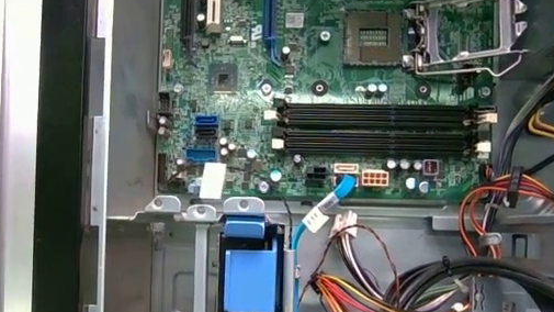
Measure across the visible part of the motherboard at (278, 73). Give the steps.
Actual size ≈ 24.6 cm
Opposite edges: (160, 72), (494, 77)
Apparent size = √((494 − 160)² + (77 − 72)²) = 334 px
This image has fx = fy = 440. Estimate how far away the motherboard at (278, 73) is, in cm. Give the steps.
Depth = focal length × actual size ÷ apparent size = 440 × 24.6 ÷ 334 = 32.4 cm
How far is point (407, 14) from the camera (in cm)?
31.5
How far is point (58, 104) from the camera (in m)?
0.171
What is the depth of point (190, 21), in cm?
32.3
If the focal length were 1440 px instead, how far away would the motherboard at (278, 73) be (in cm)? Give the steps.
Depth = focal length × actual size ÷ apparent size = 1440 × 24.6 ÷ 334 = 106.1 cm
